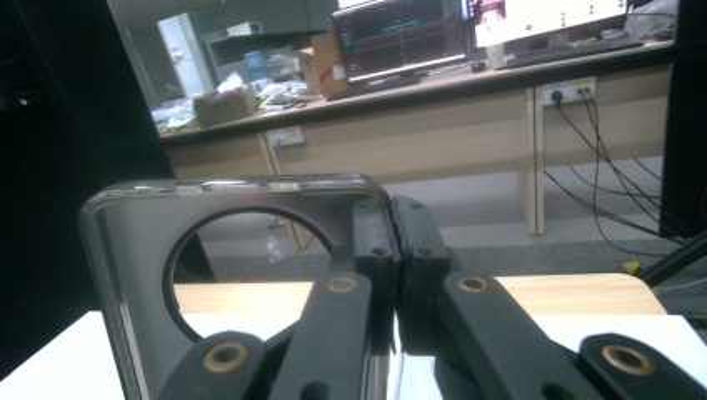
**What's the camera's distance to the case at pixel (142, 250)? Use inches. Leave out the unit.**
5.2

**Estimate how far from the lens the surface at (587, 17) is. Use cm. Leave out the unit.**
148.0

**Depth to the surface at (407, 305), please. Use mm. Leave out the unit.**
80

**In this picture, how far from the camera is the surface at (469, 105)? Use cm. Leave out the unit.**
149.7

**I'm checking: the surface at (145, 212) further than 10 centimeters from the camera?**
yep

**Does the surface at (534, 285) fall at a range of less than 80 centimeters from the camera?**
yep

